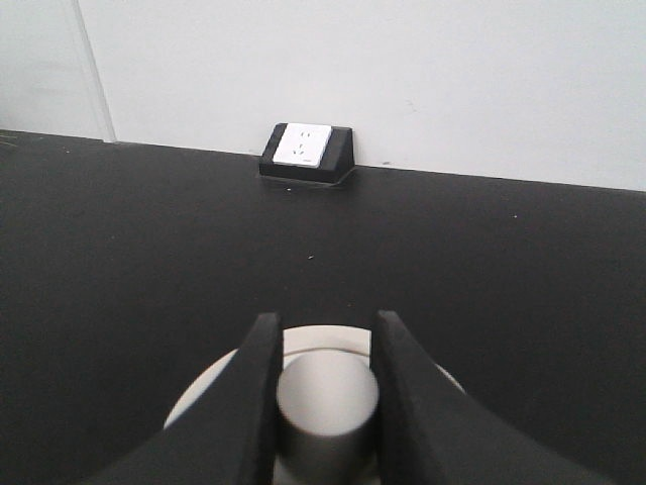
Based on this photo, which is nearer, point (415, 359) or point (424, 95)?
point (415, 359)

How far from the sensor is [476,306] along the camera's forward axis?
1.718 ft

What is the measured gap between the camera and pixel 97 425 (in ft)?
1.392

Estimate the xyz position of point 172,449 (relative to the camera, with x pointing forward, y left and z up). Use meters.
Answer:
(0.067, 0.020, -0.030)

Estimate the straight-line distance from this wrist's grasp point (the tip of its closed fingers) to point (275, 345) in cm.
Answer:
2.3

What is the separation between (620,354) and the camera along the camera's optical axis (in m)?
0.452

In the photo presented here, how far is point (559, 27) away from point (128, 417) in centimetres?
67.9

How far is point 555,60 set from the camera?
2.242ft

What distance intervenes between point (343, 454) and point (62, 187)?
937 mm

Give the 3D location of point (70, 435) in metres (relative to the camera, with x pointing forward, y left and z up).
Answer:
(0.417, 0.210, -0.173)

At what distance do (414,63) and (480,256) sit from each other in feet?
1.088

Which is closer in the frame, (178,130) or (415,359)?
(415,359)

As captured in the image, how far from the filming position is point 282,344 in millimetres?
111

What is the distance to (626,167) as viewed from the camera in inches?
28.08

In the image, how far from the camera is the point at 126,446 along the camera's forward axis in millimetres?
404

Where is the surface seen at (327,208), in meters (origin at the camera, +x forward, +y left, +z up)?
(0.747, -0.006, 0.027)

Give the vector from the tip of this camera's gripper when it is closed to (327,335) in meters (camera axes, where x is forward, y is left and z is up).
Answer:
(0.029, -0.001, -0.003)

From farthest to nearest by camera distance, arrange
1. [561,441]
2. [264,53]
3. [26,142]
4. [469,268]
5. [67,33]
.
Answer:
[26,142]
[67,33]
[264,53]
[469,268]
[561,441]

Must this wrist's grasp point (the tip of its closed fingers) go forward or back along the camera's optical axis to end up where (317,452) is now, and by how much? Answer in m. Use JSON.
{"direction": "back", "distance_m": 0.021}

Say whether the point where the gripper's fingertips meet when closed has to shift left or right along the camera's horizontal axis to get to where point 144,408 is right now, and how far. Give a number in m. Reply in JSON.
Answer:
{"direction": "left", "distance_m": 0.155}

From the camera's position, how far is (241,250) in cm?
66.0

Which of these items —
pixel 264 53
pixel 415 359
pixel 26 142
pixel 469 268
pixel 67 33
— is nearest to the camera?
pixel 415 359

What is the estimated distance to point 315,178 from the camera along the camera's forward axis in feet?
2.723

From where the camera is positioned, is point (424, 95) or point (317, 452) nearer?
point (317, 452)

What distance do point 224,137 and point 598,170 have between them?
65.7cm

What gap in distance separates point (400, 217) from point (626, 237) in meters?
0.277

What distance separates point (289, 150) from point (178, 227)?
9.44 inches
